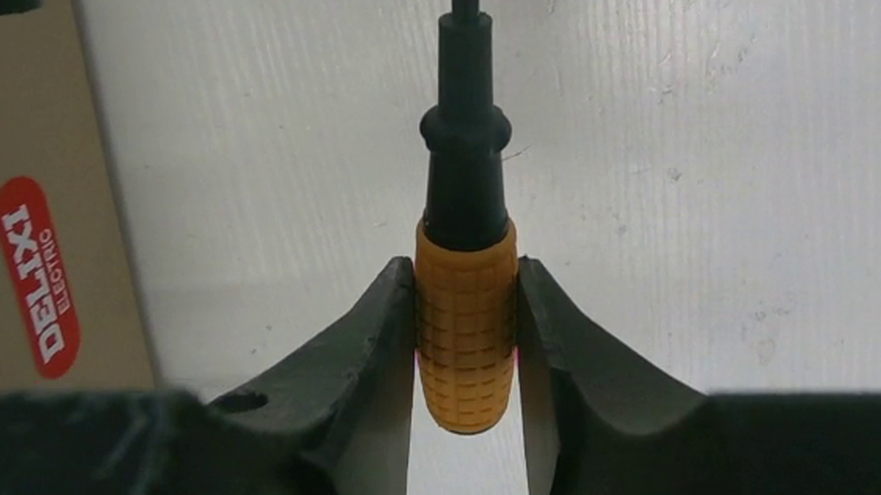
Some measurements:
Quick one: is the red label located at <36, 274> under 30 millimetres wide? Yes.
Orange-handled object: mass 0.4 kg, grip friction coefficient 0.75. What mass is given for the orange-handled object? 0.4 kg
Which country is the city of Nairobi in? Kenya
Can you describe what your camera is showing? My dark gripper fingers are around a tool-like object with a textured orange grip and a black shaft, above a pale scuffed surface with a cardboard box on the left.
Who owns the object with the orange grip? I can't tell from the photo
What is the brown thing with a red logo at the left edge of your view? A cardboard box
